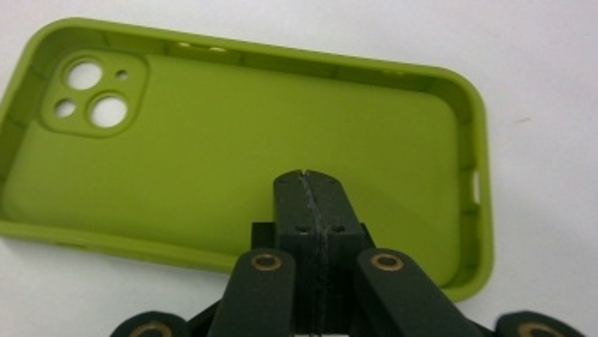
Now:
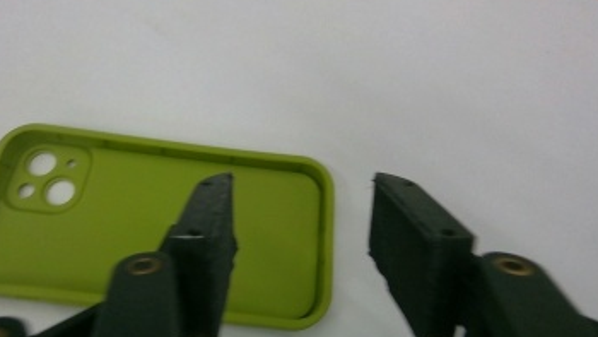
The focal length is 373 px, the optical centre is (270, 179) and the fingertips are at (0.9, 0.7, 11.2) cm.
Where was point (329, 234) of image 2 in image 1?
[481, 175]
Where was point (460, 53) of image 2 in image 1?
out of view
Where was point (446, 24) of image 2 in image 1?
out of view
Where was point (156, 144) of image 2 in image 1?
[232, 48]
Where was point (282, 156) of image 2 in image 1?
[407, 67]
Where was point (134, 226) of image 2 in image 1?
[205, 158]
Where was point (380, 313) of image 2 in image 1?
[550, 280]
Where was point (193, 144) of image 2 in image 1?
[284, 51]
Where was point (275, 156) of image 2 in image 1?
[398, 68]
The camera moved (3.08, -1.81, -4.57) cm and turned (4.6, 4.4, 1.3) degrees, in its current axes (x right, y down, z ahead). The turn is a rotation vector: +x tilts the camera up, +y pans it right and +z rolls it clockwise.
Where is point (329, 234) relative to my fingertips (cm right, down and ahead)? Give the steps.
Match in image 1: (481, 175)
Lens distortion: small
With the camera's turn undone = (481, 175) rotated by (-4.6, -4.4, -1.3) degrees = (445, 200)
Parallax in x = 445 - 329 = 116 px
Pixels from centre = 445 - 270 = 175 px
Depth = (focal length × move right - pixels from centre × move ahead) / parallax = (373 × 3.08 - 175 × (-4.57)) / 116 = (1148.84 - (-799.75)) / 116 = 1948.59 / 116 = 16.8 cm
Right of the camera = (x - centre x) × depth / focal length = (329 - 270) × 16.8 / 373 = 2.7 cm
Down from the camera = (y - centre y) × depth / focal length = (234 - 179) × 16.8 / 373 = 2.5 cm
Offset = (right, down, depth) - fingertips = (2.7, 2.5, 16.8) - (0.9, 0.7, 11.2) = (1.8, 1.8, 5.6) cm
Between the fingers? no
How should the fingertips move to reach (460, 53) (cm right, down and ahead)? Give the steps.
Match in image 1: out of view, so can't triangulate
Depth by eye ≈ 22.7 cm
Right of the camera = (x - centre x) × depth / focal length = (460 - 270) × 22.7 / 373 = 11.6 cm
Down from the camera = (y - centre y) × depth / focal length = (53 - 179) × 22.7 / 373 = -7.7 cm
Offset = (right, down, depth) - fingertips = (11.6, -7.7, 22.7) - (0.9, 0.7, 11.2) = (10.7, -8.4, 11.5) cm
Between the fingers? no
